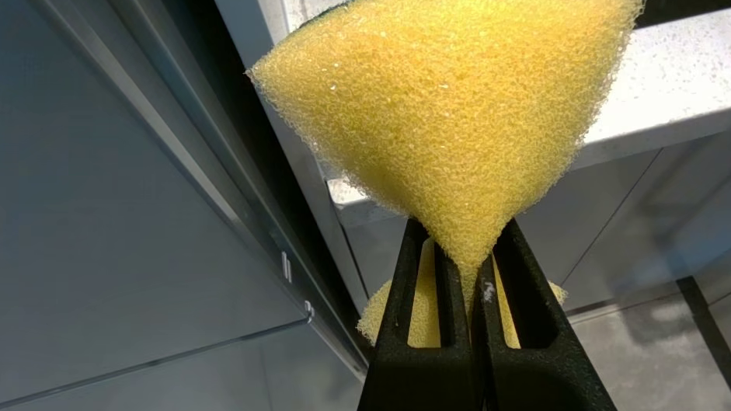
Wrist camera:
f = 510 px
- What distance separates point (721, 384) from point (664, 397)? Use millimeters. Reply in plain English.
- Just about 133 millimeters.
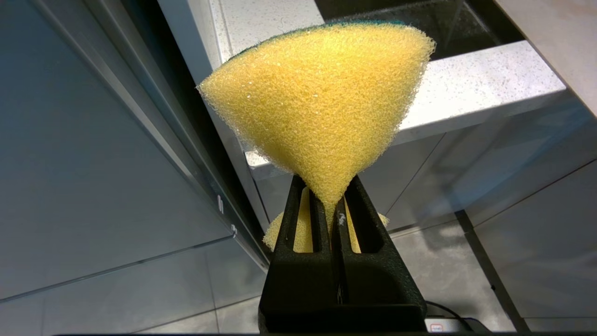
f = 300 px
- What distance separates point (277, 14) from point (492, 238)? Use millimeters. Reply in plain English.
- Just about 989 millimeters.
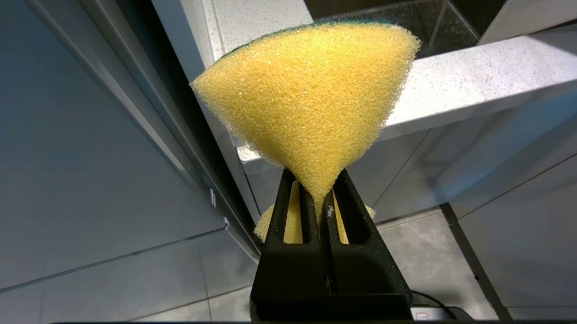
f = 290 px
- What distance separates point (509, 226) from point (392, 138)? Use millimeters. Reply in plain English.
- Just about 674 millimeters.
